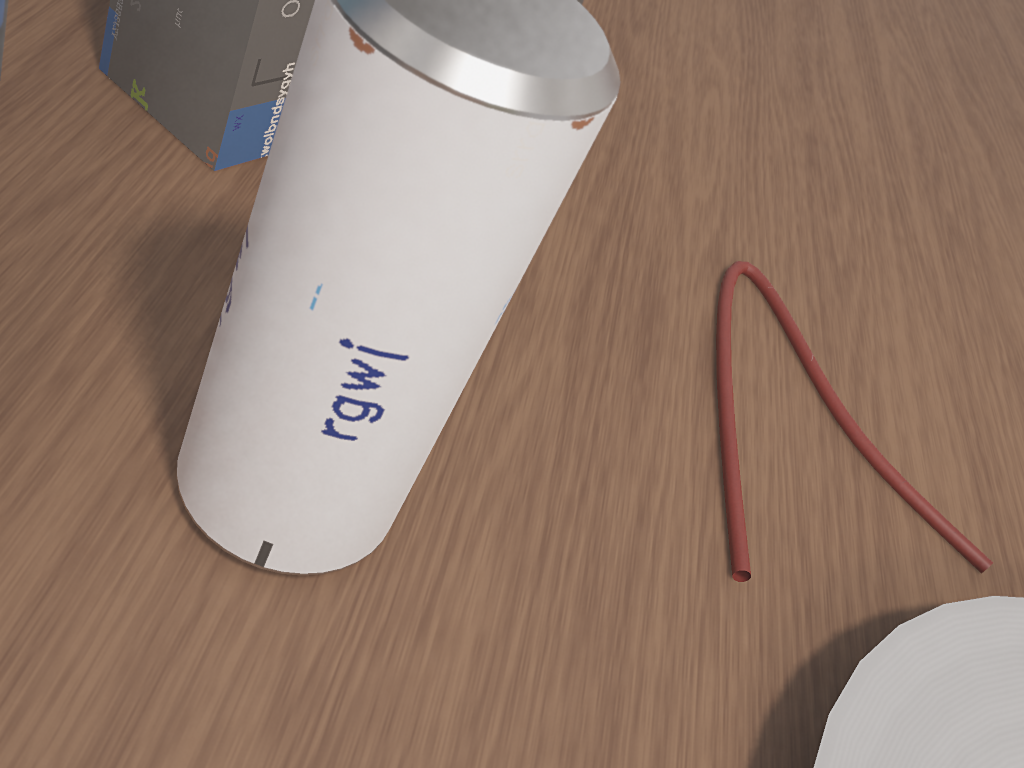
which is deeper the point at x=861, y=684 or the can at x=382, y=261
point at x=861, y=684

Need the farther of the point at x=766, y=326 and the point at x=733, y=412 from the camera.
point at x=766, y=326

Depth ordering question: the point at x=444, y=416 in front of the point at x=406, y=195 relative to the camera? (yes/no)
No

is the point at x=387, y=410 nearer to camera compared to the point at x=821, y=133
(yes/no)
Yes

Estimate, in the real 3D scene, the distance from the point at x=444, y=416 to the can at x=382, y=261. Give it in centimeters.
5.2

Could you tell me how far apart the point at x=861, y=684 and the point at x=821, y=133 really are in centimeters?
37.0

